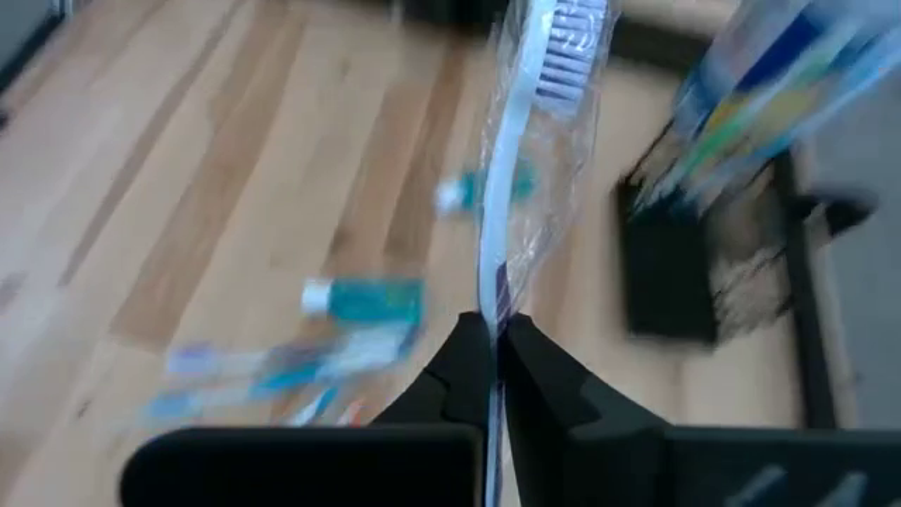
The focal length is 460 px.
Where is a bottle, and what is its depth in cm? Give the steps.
Position in the image: (358, 300)
Edge pixels: (301, 301), (423, 301)
Size in the image = 423 - 301 = 122 px
Real size ~ 9.6 cm
Depth = focal length * real size / size in the image = 460 * 9.6 / 122 = 36.2 cm
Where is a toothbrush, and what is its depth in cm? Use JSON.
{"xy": [552, 65], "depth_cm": 10.8}
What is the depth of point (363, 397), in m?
0.334
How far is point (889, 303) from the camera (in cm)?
42.2
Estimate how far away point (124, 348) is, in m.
0.329
